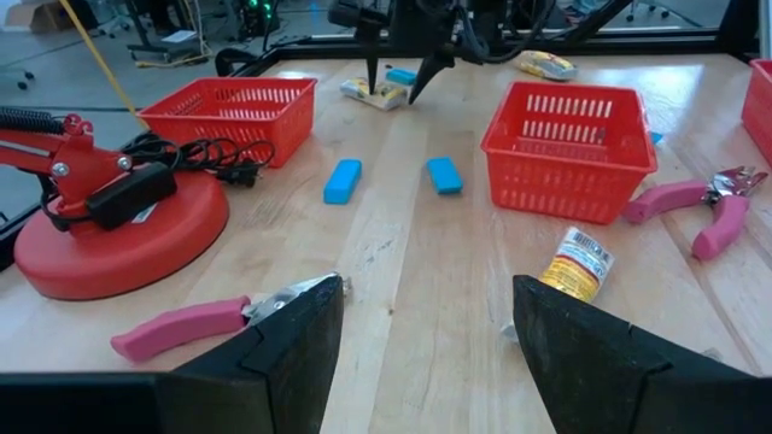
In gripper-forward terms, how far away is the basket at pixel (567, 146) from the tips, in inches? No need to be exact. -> 11
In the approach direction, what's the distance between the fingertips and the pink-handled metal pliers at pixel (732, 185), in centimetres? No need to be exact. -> 20
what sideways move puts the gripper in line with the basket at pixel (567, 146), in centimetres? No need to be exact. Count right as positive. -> 16
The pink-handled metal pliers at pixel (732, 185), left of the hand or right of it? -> right
